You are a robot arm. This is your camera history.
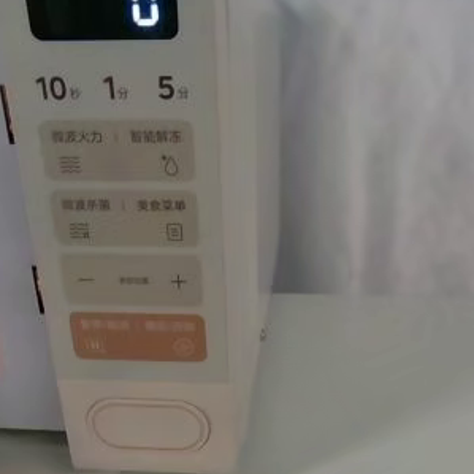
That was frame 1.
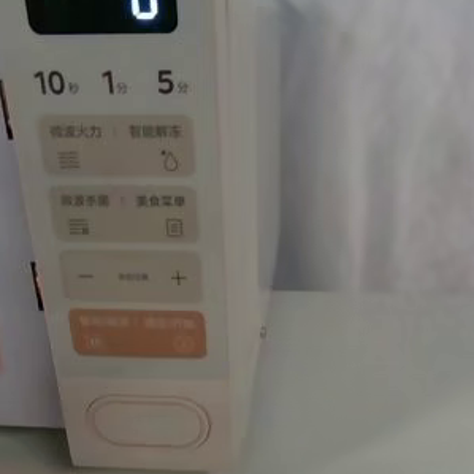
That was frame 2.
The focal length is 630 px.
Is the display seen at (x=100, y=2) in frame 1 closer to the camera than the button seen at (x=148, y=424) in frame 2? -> yes
